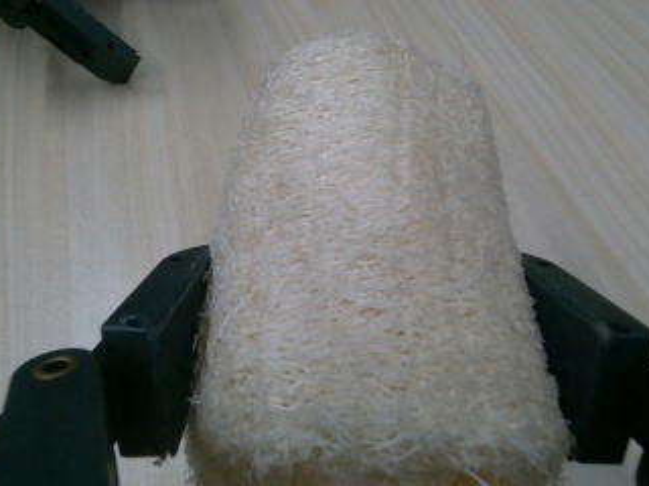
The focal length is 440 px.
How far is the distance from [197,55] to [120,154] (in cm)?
6.8

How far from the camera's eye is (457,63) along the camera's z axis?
20.5cm

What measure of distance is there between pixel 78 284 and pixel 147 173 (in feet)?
0.173

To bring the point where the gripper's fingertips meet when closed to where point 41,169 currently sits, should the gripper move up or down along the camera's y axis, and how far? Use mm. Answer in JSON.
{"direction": "up", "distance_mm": 38}

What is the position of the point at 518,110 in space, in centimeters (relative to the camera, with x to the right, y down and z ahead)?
(8.2, -5.6, 18.9)

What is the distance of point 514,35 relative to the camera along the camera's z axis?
0.213 m

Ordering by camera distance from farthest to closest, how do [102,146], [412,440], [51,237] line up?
[102,146] > [51,237] > [412,440]

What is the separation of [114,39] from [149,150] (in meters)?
0.050

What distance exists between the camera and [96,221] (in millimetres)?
168

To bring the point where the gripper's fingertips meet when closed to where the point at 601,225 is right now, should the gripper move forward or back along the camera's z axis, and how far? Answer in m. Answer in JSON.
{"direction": "forward", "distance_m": 0.047}

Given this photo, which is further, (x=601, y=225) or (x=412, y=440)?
(x=601, y=225)

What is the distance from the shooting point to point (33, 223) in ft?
0.555

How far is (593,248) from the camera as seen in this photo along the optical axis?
155 mm

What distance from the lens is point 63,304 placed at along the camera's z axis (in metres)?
0.151

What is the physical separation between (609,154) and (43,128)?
0.241 meters

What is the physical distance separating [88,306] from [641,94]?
0.778 feet

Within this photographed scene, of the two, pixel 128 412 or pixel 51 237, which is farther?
pixel 51 237

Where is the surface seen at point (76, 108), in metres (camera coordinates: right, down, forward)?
(-0.116, -0.063, 0.201)

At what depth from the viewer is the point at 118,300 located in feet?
0.495

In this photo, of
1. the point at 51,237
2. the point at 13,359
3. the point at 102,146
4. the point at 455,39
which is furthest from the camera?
the point at 455,39

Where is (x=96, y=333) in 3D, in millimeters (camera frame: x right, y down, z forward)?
(-77, 30, 145)

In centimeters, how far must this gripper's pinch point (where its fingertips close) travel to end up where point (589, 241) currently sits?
9.8

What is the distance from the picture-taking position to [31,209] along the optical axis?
0.173 m

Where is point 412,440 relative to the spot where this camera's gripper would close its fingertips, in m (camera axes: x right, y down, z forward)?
(0.005, 0.015, -0.064)

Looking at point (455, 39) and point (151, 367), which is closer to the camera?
point (151, 367)

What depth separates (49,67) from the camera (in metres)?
0.218

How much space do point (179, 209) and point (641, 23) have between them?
23.1cm
